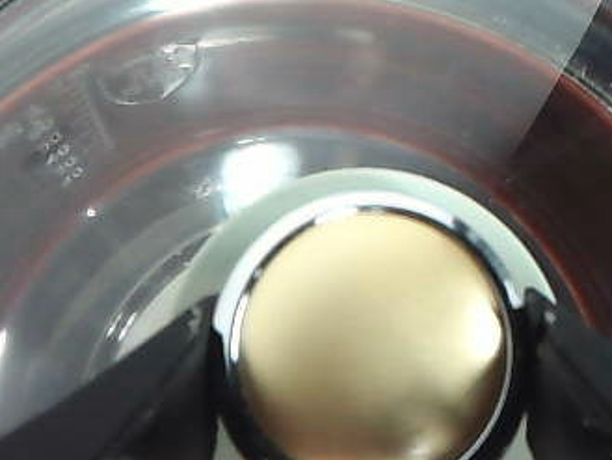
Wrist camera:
Please tell me the depth of pixel (131, 228) as seen from the camera. In cm, please.
23.8 cm
How far away from the viewer does pixel (341, 125) sit (cm)?
23.3 cm
How far from the camera would you say pixel (25, 447) is (cm)?
9.1 cm
How far into the scene is pixel (488, 123), counting from the camera (cm)?
22.2 cm
Tell which is farther away: pixel (38, 209) or pixel (235, 284).
Pixel (38, 209)
how far away is pixel (478, 228) from pixel (341, 125)
In cm, please.
11.5 cm
I'm wondering how far pixel (235, 284) is from pixel (131, 228). In cm, please.
12.6 cm
Kindly provide the distance between pixel (488, 123) and pixel (38, 209). In cm, please.
11.9 cm
